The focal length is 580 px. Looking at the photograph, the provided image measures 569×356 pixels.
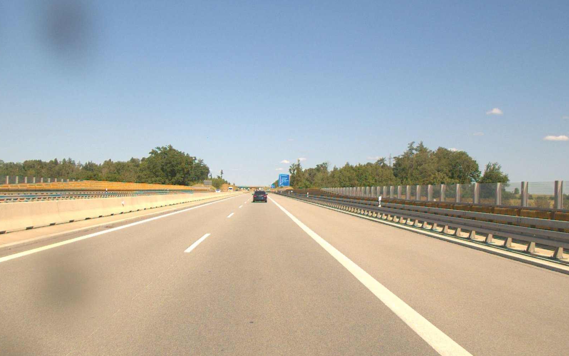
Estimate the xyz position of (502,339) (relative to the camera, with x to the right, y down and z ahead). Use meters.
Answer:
(2.27, 1.60, 6.03)

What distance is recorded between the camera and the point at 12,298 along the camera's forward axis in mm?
7871

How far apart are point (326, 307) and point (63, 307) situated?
3407 millimetres

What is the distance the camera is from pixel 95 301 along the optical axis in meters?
7.80

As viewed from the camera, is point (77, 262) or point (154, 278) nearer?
point (154, 278)

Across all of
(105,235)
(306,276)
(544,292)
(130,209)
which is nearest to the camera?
(544,292)

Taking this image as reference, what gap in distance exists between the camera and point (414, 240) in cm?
1773

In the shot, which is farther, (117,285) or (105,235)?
(105,235)

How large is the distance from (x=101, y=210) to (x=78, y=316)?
808 inches

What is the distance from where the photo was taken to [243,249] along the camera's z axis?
14.7m

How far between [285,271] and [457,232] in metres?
10.7

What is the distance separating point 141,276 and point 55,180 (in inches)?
2245

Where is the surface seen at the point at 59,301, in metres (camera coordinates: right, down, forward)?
(-3.06, 1.59, 7.74)

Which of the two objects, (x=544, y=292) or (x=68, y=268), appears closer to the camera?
(x=544, y=292)

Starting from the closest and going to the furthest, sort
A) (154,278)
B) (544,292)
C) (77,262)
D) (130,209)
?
(544,292) → (154,278) → (77,262) → (130,209)

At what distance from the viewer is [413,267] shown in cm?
1150

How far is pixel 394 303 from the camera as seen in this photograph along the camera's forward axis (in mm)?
7899

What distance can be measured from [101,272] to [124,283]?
1311mm

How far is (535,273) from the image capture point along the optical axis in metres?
10.9

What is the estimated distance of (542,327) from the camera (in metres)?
6.52

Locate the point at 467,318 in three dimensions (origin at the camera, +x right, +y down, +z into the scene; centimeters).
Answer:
(222, 162, 699)

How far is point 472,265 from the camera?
1191 centimetres

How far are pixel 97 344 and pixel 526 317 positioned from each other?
16.6 ft
